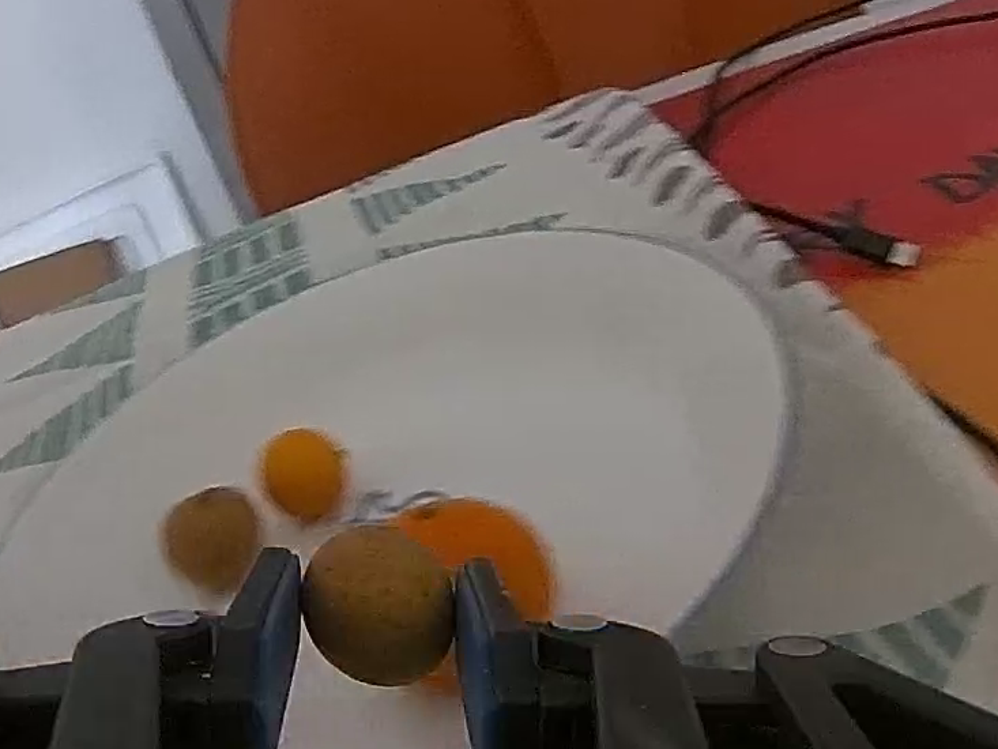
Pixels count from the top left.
Suppose a sound pulse were emitted from the camera. Which would it hit sooner, the small orange at <302, 473> or the brown round fruit at <375, 603>?
The brown round fruit
If someone denied that the small orange at <302, 473> is nearer the camera than the brown round fruit at <375, 603>, would they be right or wrong?
Right
